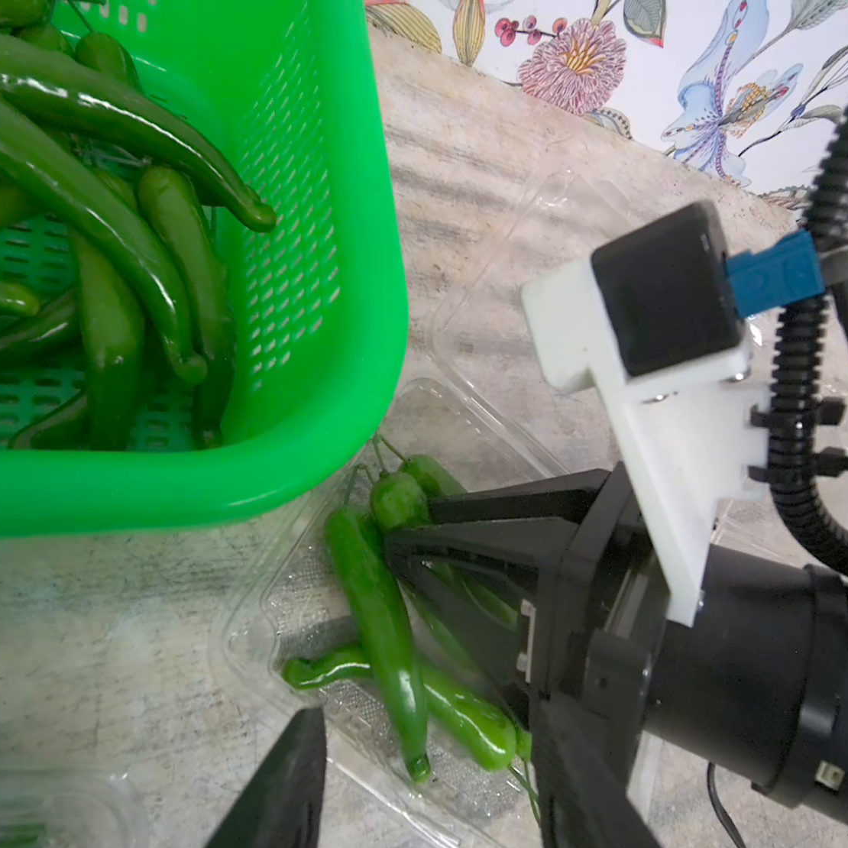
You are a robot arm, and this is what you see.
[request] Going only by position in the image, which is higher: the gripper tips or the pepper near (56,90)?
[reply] the pepper near (56,90)
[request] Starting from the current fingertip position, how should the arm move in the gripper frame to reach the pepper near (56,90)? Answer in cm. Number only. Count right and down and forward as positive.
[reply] -11.4, -10.8, 12.2
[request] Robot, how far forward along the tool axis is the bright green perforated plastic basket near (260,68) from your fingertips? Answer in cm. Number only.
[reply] 21.1
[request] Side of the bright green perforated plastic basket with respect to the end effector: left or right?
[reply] left
